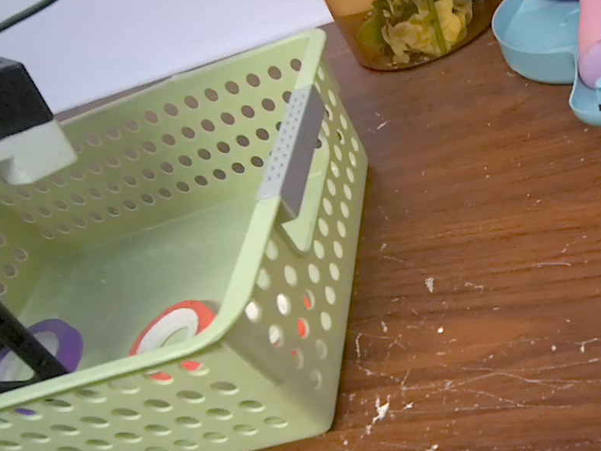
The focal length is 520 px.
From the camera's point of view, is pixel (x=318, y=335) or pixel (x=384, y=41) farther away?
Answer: pixel (x=384, y=41)
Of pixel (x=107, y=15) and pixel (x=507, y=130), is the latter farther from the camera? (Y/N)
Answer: N
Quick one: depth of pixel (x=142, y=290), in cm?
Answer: 40.5 centimeters
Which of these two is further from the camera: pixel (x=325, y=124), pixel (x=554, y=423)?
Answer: pixel (x=325, y=124)
